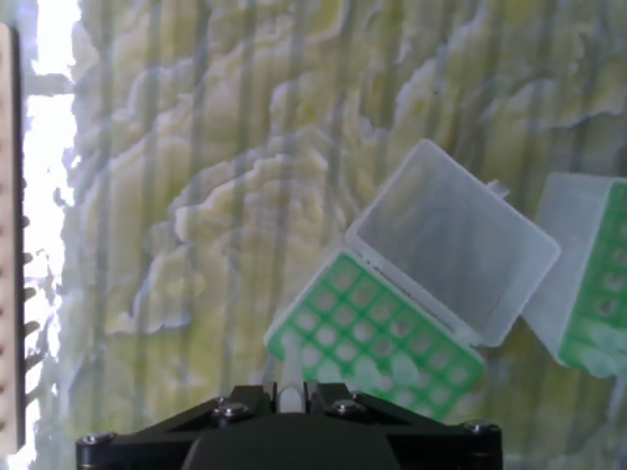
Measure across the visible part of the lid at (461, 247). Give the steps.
Actual size ~ 14.6 cm
Edges: (385, 185), (526, 300)
Size in pixels = sqrt((526 - 385)**2 + (300 - 185)**2) = 182 px
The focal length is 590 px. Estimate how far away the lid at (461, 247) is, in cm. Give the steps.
Depth = focal length * actual size / size in pixels = 590 * 14.6 / 182 = 47.3 cm
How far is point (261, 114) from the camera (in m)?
0.49
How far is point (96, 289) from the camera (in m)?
0.53
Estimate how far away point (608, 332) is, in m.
0.37
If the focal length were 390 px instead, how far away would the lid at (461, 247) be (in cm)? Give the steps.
Depth = focal length * actual size / size in pixels = 390 * 14.6 / 182 = 31.3 cm
